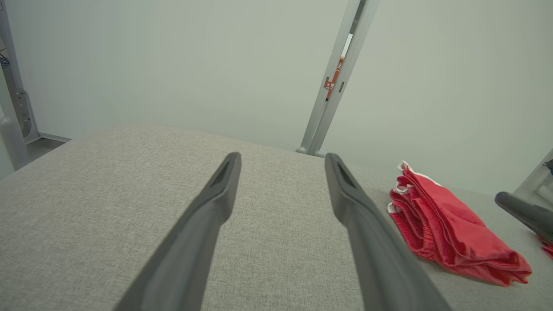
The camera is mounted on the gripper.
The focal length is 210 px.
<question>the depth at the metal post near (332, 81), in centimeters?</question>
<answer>68</answer>
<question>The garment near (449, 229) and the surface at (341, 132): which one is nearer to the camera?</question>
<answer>garment near (449, 229)</answer>
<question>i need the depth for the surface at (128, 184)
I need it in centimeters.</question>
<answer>27</answer>
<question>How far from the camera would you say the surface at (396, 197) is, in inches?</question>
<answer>13</answer>
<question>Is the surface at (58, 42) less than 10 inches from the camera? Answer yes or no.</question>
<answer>no</answer>
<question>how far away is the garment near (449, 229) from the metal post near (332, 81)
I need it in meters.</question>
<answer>0.53</answer>
